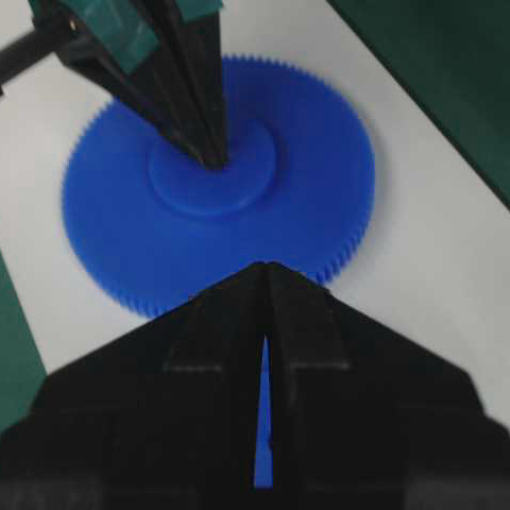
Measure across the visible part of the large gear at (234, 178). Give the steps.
Real span ≈ 15.4 cm
Endpoints: (63, 211), (372, 152)
Span in the image = √((372 - 63)² + (211 - 152)²) = 315 px
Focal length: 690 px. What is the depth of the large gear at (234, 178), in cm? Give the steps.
Depth = focal length × real span / span in the image = 690 × 15.4 / 315 = 33.7 cm
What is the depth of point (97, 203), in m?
0.338
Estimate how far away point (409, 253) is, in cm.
32.7
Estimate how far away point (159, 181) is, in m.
0.335
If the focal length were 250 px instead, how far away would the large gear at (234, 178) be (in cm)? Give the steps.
Depth = focal length × real span / span in the image = 250 × 15.4 / 315 = 12.2 cm
